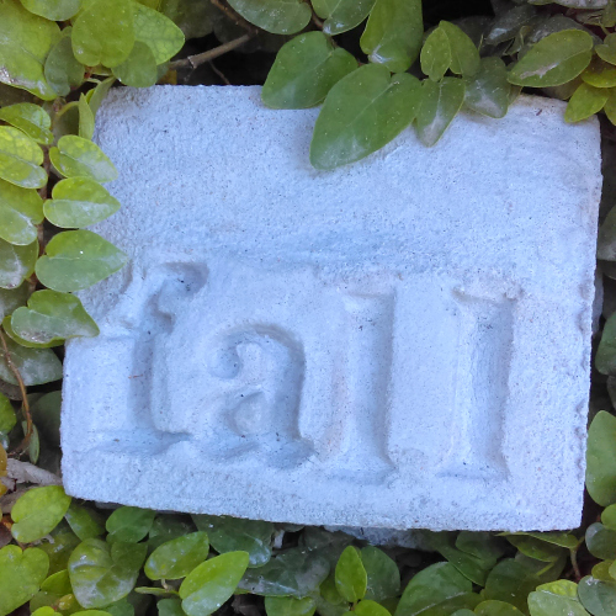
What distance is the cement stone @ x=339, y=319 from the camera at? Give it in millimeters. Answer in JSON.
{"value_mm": 253}
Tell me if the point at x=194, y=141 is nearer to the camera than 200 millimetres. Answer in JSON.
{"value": false}
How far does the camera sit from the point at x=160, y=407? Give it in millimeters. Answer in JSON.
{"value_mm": 258}
